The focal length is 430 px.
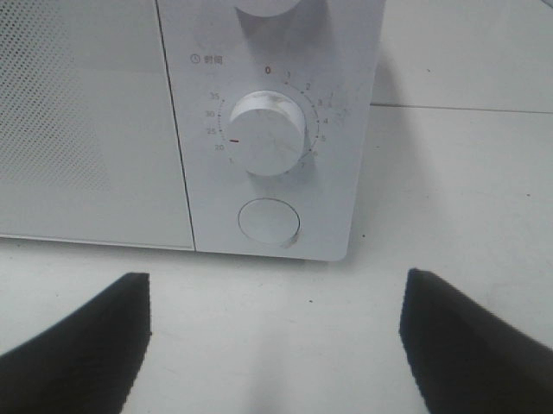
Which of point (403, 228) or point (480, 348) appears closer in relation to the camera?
point (480, 348)

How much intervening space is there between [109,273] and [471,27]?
0.680 m

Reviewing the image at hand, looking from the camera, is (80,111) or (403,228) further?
(403,228)

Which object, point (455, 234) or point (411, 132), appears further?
point (411, 132)

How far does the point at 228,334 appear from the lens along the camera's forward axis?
24.4 centimetres

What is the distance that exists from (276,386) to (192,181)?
0.116 metres

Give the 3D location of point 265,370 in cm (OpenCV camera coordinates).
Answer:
(-0.6, 9.5, 22.8)

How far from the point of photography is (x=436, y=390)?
0.101 m

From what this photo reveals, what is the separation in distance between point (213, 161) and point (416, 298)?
0.142m

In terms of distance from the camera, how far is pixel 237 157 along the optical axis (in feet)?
0.670

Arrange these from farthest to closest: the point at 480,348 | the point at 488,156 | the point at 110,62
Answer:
the point at 488,156 → the point at 110,62 → the point at 480,348

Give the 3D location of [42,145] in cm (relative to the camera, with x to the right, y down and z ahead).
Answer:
(-12.6, -2.4, 23.4)

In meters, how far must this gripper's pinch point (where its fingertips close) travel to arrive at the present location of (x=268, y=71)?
0.112

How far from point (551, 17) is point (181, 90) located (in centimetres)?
81.0

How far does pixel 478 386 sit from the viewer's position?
0.083 meters

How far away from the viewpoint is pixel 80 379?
8.0 cm

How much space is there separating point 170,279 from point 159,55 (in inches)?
5.61

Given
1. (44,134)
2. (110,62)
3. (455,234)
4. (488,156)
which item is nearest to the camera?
(110,62)

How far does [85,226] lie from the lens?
0.268 m

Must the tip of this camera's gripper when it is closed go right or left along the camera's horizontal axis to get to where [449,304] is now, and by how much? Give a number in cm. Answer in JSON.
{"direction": "right", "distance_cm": 3.8}

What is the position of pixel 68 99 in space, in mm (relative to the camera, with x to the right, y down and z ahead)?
(-103, -45, 215)

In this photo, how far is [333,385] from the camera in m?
0.222

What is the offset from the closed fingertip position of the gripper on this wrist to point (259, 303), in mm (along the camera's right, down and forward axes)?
(-11, 37, 142)

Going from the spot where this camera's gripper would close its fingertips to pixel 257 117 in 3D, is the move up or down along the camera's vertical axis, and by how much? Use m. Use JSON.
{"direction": "up", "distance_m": 0.064}

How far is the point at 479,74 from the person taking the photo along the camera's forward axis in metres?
0.549

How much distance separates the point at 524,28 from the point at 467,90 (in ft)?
0.983

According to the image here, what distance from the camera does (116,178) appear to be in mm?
242
